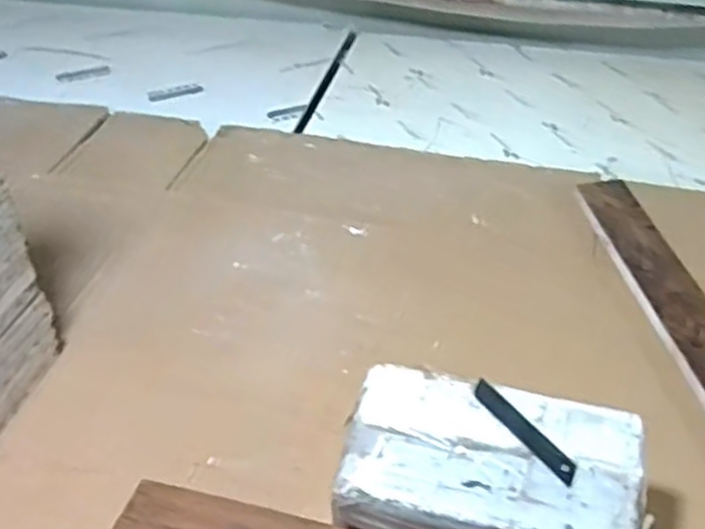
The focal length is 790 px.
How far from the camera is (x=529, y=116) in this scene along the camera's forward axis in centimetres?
107.2

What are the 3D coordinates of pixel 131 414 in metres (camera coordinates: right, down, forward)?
(-0.192, 0.130, 0.686)

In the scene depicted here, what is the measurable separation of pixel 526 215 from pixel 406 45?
44.9 cm

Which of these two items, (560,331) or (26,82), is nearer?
(560,331)

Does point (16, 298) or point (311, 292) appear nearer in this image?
point (16, 298)

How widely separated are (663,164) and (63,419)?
74.8 centimetres

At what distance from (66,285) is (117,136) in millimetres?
299

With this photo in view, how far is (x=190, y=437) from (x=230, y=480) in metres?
0.053

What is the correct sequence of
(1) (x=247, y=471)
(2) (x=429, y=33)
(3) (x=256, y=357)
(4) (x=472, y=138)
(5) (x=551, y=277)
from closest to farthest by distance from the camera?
(1) (x=247, y=471) < (3) (x=256, y=357) < (5) (x=551, y=277) < (4) (x=472, y=138) < (2) (x=429, y=33)

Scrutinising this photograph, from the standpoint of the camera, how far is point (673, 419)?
0.674 meters

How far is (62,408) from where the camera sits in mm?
691

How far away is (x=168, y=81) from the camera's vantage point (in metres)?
1.156

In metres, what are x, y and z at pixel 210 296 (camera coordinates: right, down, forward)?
(-0.144, 0.032, 0.805)

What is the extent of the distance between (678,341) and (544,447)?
255 millimetres

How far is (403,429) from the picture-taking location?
0.570m

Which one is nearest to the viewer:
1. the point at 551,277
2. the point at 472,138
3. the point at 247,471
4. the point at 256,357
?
the point at 247,471

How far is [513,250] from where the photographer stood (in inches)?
33.55

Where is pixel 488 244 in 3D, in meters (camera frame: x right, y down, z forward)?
(0.149, -0.021, 0.863)

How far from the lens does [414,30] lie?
48.98 inches

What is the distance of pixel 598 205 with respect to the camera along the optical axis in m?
0.888

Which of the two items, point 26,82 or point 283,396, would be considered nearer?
point 283,396

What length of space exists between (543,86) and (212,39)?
1.730ft

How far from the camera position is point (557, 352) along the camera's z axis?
746mm
